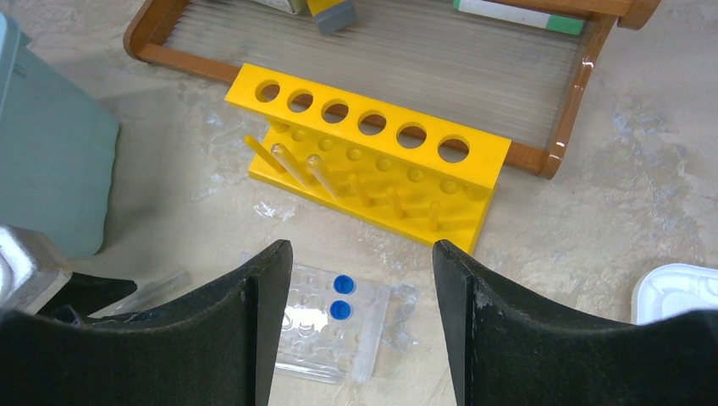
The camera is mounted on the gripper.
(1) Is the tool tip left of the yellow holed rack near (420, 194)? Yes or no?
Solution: Yes.
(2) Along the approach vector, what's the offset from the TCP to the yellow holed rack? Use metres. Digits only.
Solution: 0.134
